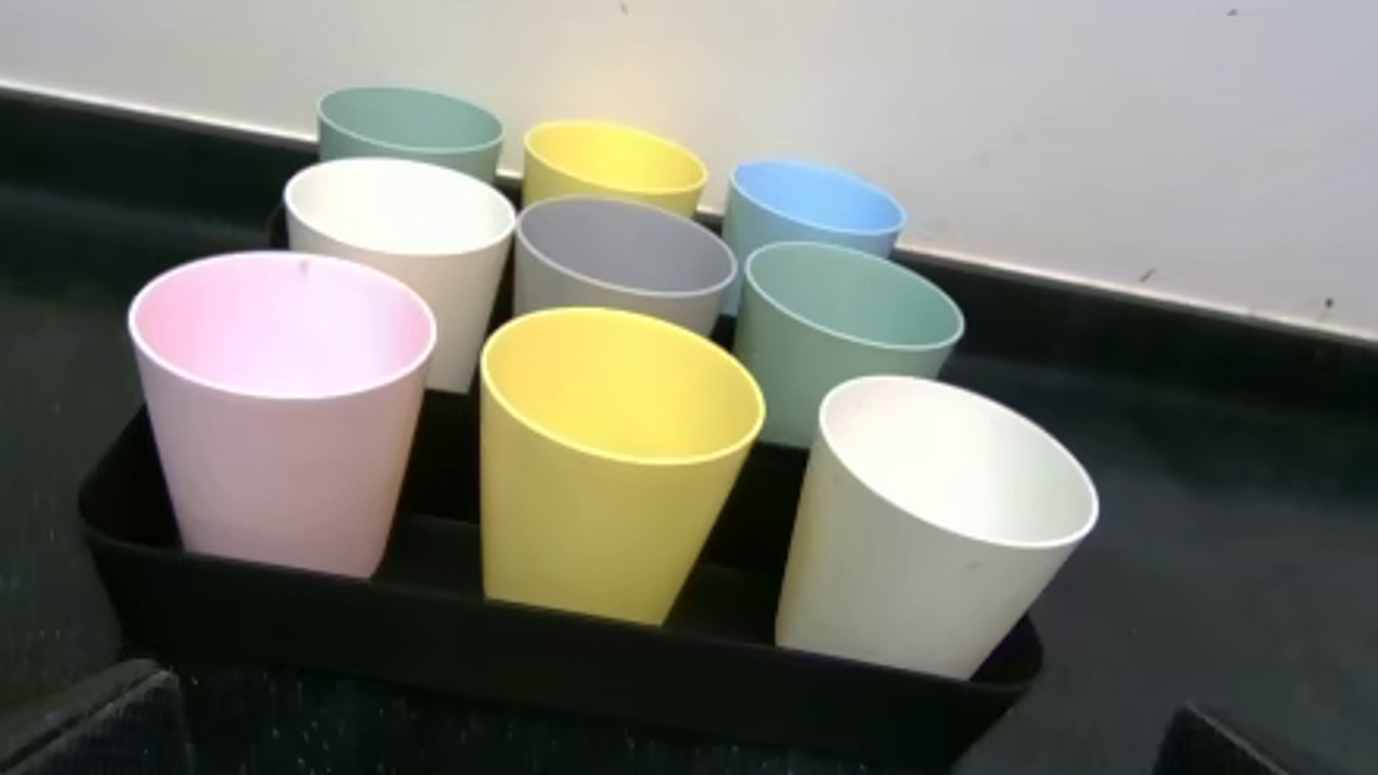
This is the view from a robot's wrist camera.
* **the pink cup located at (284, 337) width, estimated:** 3 in
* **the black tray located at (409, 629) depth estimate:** 11 in
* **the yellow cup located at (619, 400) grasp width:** 3 in
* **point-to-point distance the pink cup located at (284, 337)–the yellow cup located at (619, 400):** 4 in
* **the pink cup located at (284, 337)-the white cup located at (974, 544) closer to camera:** the white cup
